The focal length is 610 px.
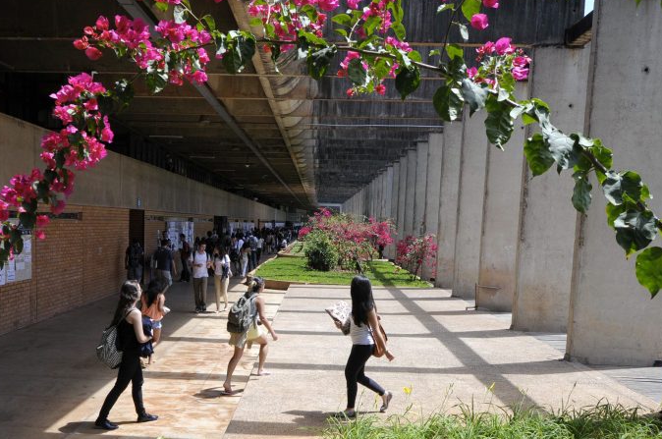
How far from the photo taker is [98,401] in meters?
6.88

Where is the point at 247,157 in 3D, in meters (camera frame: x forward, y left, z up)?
(28.31, 3.89, 2.87)

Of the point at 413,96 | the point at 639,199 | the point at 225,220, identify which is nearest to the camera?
the point at 639,199

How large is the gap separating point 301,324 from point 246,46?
29.4ft

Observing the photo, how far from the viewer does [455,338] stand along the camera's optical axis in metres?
10.7

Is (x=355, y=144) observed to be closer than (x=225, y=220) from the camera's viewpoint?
Yes

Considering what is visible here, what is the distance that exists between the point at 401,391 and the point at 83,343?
5827mm

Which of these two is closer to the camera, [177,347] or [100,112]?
[100,112]

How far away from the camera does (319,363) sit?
331 inches

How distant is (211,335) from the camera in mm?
11079

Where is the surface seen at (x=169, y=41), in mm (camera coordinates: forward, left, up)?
(3647, 967, 1064)

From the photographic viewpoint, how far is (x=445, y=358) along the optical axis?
898 cm

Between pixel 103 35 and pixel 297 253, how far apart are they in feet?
104

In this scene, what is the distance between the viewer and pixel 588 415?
5.49 m

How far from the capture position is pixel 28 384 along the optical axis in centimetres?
749

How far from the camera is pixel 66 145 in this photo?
3644 mm

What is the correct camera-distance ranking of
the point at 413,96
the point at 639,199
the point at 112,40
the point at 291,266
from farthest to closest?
1. the point at 291,266
2. the point at 413,96
3. the point at 112,40
4. the point at 639,199

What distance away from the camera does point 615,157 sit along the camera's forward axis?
27.4 ft

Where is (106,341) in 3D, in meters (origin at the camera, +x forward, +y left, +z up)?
(5.90, 2.17, -1.18)

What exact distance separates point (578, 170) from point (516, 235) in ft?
40.0

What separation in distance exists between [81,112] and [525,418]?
13.9ft

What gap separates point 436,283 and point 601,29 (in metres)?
12.5

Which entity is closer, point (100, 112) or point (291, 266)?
point (100, 112)
